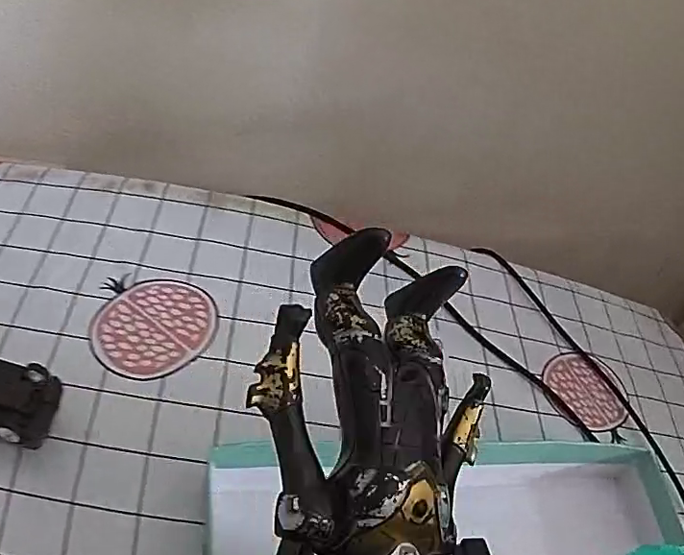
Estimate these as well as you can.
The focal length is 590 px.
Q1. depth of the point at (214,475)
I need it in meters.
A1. 0.225 m

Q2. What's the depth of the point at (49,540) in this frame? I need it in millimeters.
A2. 199 mm

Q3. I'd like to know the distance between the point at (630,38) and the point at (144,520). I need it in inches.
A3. 17.1 in

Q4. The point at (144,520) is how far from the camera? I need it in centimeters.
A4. 21.8 cm

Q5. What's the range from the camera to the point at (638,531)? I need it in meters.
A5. 0.268 m

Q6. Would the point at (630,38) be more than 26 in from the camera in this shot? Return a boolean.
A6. False

